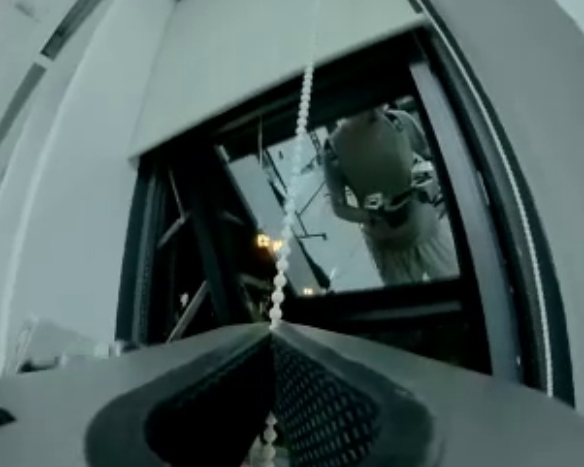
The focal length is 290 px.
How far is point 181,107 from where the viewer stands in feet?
2.182

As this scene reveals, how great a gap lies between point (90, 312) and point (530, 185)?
30.67 inches

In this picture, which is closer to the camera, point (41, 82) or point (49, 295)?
point (49, 295)

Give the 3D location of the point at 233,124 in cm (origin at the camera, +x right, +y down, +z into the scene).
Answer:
(-15.3, -28.3, 72.2)

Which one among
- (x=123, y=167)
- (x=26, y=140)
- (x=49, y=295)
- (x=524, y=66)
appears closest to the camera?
(x=524, y=66)

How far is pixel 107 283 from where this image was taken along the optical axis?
0.600 metres

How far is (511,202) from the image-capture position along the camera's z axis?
302 mm

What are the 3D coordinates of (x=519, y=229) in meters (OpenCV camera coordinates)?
(0.259, 0.004, 0.295)

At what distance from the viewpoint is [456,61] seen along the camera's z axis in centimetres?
35.4

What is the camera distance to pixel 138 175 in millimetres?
714

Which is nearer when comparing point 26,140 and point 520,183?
point 520,183

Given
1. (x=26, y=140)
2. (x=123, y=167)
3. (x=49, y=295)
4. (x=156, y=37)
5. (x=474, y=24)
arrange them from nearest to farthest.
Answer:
(x=474, y=24) < (x=49, y=295) < (x=123, y=167) < (x=156, y=37) < (x=26, y=140)

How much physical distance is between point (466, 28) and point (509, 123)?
136 millimetres

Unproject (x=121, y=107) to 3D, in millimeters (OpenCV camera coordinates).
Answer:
(-472, -336, 681)

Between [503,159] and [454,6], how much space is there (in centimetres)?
21.3

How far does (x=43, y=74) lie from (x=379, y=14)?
2.076 m

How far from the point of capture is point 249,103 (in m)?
0.652

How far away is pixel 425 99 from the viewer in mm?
407

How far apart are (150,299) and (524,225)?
2.379ft

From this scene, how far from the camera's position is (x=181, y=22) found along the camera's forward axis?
82.7 centimetres

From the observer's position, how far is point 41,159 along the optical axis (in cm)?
50.1

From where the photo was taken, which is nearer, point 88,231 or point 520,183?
point 520,183

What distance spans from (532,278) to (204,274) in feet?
2.463
